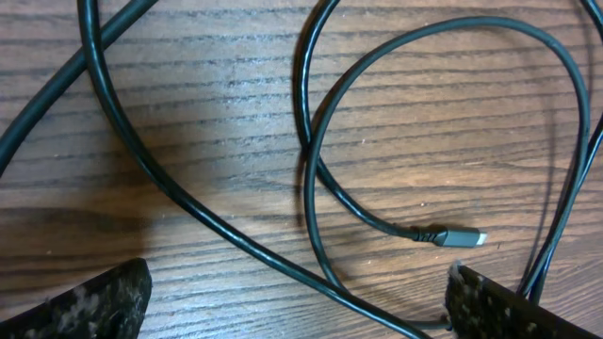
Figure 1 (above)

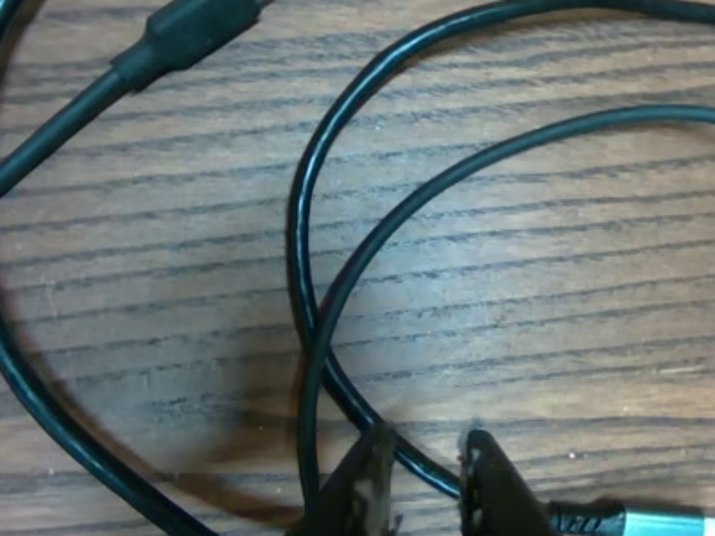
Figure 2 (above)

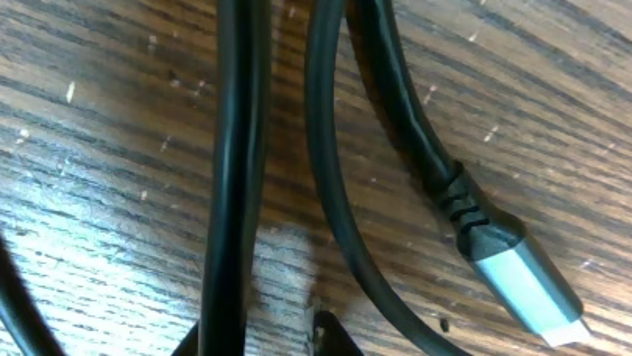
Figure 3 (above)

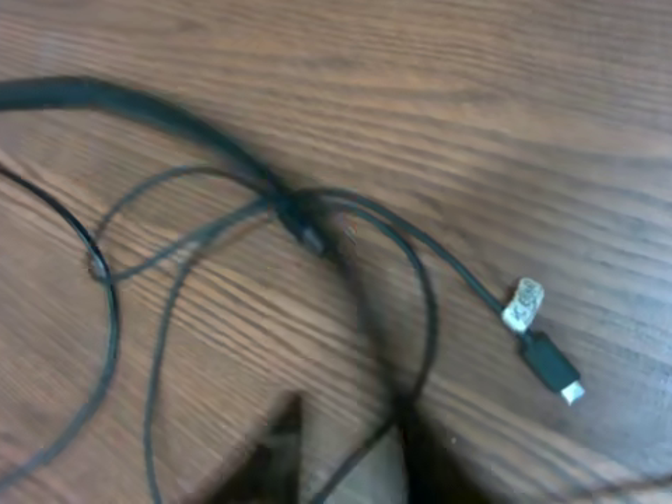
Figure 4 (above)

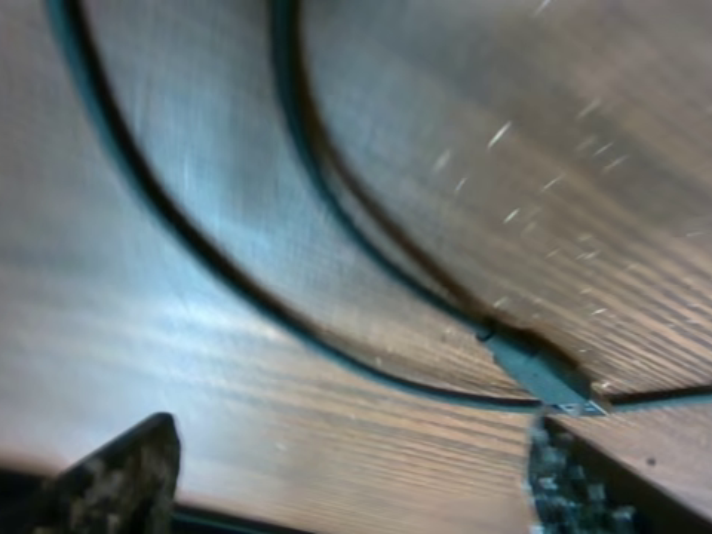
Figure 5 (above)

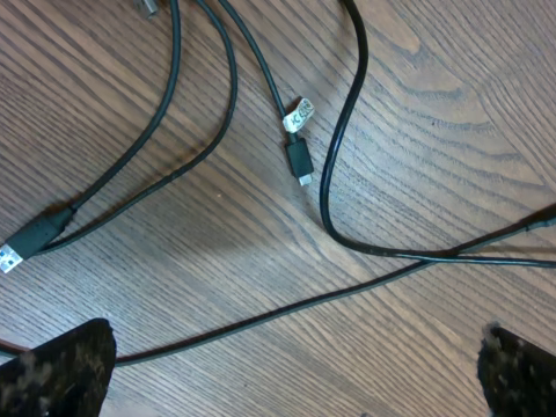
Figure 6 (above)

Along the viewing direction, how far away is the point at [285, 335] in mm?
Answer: 247
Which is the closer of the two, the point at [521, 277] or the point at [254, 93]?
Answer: point at [254, 93]
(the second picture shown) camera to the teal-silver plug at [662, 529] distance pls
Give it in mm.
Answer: 129
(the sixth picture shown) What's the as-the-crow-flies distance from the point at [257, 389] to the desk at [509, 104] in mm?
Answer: 249
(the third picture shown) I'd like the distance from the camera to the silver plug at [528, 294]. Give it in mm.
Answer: 91
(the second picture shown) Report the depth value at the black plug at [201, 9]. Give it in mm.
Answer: 133
